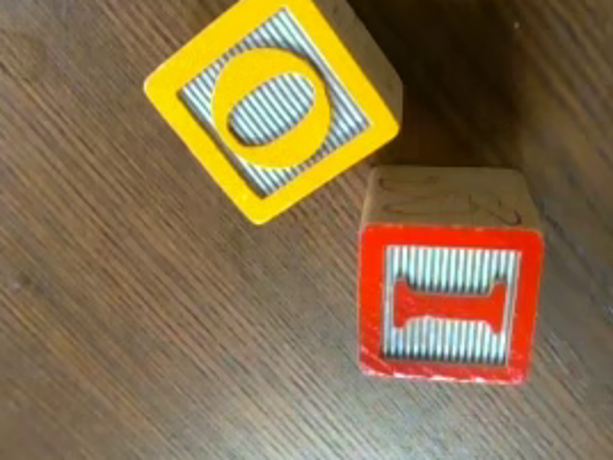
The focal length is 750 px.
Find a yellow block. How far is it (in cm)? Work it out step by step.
Position in the image: (300, 42)
Edge pixels: (222, 15), (340, 173)
Size in the image = √((340 - 222)² + (173 - 15)²) = 197 px
True size ≈ 3.0 cm
Distance from the camera = focal length × true size / size in the image = 750 × 3.0 / 197 = 11.4 cm
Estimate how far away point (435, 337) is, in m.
0.129
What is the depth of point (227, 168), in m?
0.122
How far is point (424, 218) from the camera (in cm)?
12.4
